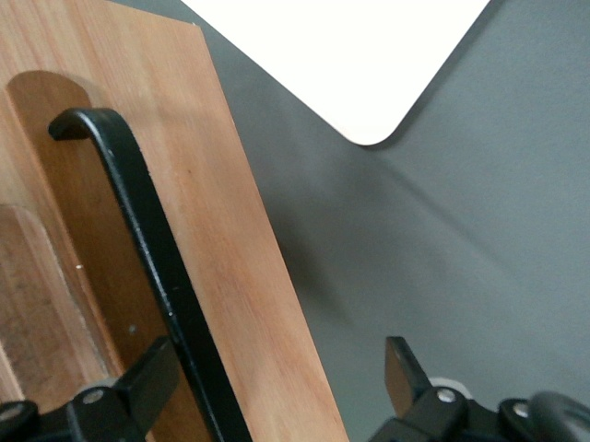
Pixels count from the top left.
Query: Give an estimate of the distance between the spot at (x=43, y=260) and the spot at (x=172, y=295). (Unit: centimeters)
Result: 5.6 cm
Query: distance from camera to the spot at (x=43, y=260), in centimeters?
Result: 13.8 cm
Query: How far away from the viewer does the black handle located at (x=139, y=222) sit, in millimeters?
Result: 126 mm
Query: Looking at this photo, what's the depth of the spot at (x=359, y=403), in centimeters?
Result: 45.2 cm
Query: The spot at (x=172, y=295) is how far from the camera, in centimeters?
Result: 13.0 cm
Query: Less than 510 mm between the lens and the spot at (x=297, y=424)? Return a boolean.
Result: true
